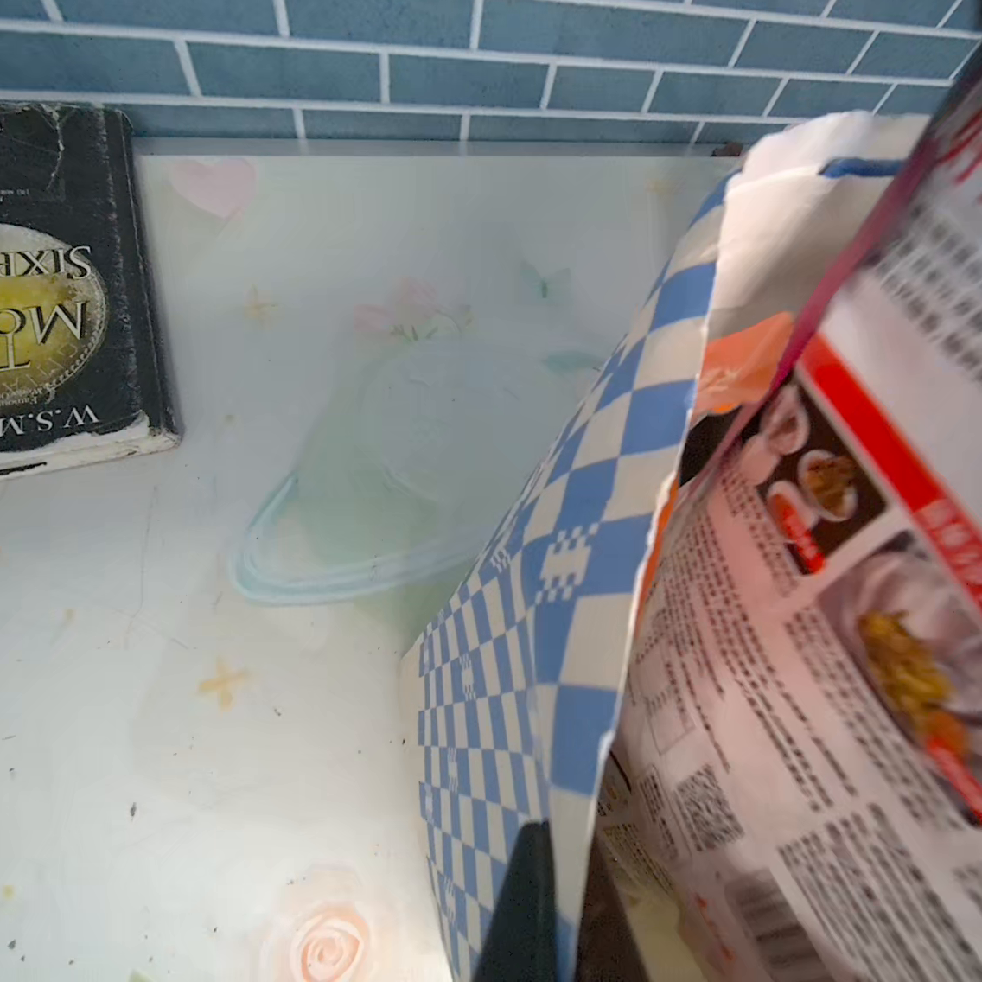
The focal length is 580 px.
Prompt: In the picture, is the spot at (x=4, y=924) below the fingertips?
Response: yes

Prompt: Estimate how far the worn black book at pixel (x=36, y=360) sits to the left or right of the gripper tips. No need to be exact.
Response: 28 cm to the left

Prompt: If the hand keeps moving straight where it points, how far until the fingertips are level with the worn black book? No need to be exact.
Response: roughly 24 cm

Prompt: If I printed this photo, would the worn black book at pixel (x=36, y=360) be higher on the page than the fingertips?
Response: yes

